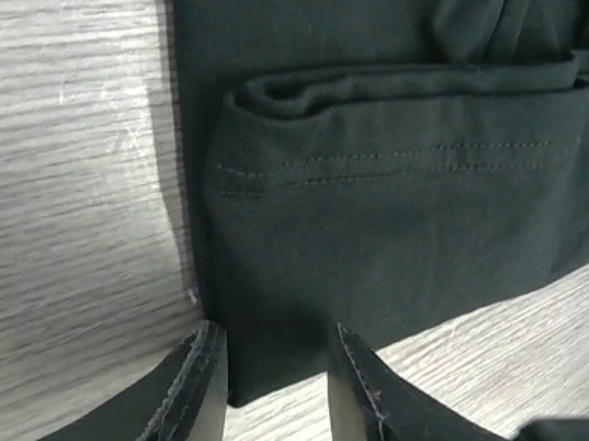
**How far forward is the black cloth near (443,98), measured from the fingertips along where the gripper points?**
Looks like 5.4 cm.

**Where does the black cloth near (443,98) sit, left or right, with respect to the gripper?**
Right, no doubt.

